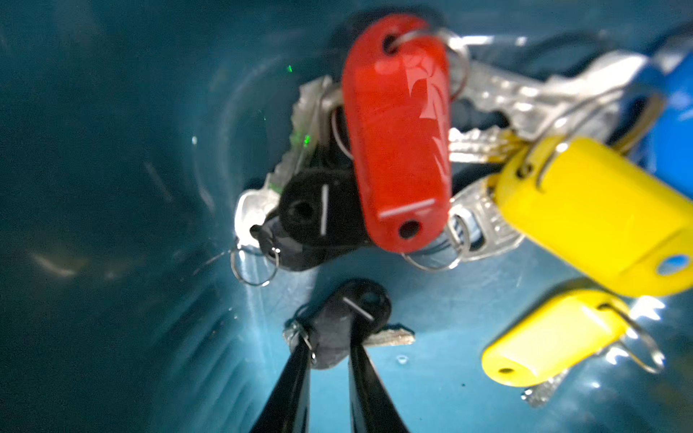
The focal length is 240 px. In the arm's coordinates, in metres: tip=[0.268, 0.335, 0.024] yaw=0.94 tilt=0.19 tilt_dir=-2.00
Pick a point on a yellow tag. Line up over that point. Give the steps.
Yellow tag: at (569, 329)
Spot straight below the gripper: (340, 343)
Gap right in the picture: about 0.075 m
Gap up in the picture: about 0.023 m
Picture right, in the arm's axes = (cos(yaw), sin(yaw)) = (cos(0.94), sin(0.94)) = (0.590, 0.808)
Picture up, in the arm's axes = (-sin(yaw), cos(yaw)) = (-0.808, 0.590)
Move = gap right * picture right + gap up * picture up = 0.075 * (0.590, 0.808) + 0.023 * (-0.808, 0.590) = (0.026, 0.074) m
Goal = tip + move = (0.268, 0.335) + (0.026, 0.074) = (0.294, 0.409) m
Length of the move = sqrt(0.026^2 + 0.074^2) = 0.078 m
Lined up before the move (within 0.02 m)? 0.078 >= 0.02, so no
